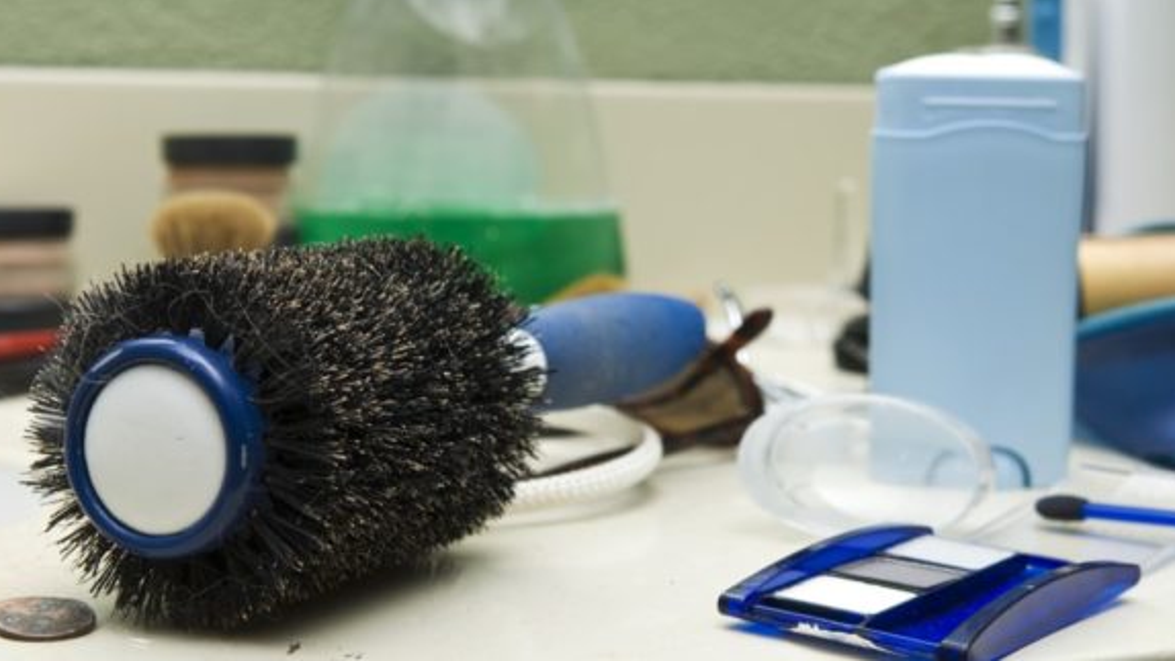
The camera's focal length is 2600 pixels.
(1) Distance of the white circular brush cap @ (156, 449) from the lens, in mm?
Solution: 580 mm
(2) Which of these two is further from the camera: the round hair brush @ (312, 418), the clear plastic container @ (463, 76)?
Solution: the clear plastic container
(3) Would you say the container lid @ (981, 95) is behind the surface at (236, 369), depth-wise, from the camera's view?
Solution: yes
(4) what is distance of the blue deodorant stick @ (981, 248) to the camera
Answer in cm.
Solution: 73.9 cm
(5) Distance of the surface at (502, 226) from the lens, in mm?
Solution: 977 mm
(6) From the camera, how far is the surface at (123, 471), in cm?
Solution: 58.4 cm
